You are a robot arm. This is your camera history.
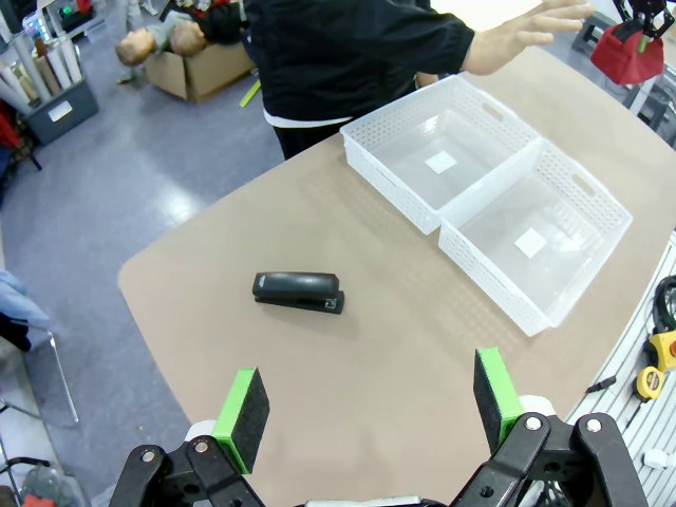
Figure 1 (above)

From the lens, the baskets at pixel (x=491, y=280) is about 49 centimetres away.
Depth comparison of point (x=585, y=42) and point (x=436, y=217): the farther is point (x=585, y=42).
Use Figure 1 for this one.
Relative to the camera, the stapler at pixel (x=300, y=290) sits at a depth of 47 centimetres.
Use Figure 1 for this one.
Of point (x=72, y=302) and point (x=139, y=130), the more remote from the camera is point (x=139, y=130).
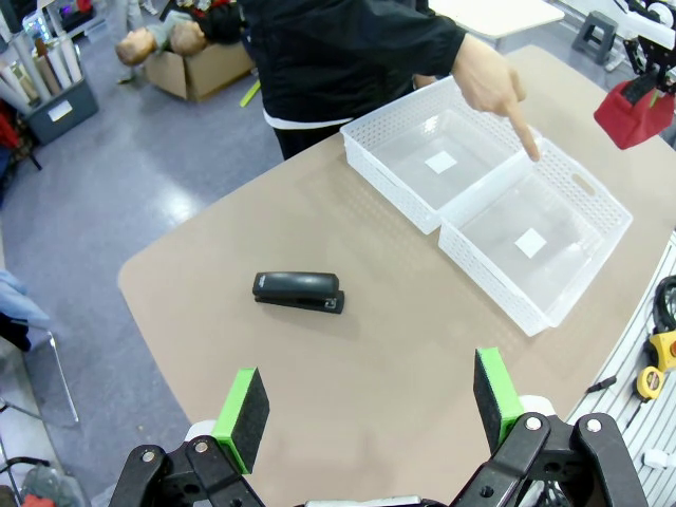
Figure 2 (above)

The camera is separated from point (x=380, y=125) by 63 centimetres.
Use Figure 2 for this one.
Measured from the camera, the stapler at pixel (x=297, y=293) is 47 centimetres away.
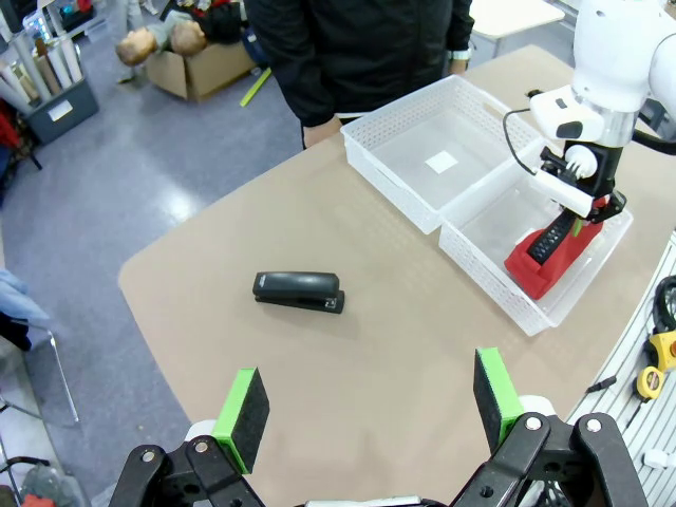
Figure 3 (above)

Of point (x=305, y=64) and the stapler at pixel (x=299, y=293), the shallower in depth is the stapler at pixel (x=299, y=293).
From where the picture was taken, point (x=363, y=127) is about 60 centimetres away.
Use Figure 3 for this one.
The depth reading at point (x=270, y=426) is 44 centimetres.
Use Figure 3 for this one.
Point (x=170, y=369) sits 47 centimetres from the camera.
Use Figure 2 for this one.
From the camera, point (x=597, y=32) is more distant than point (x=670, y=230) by 205 centimetres.
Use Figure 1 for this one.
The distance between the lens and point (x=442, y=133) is 68 centimetres.
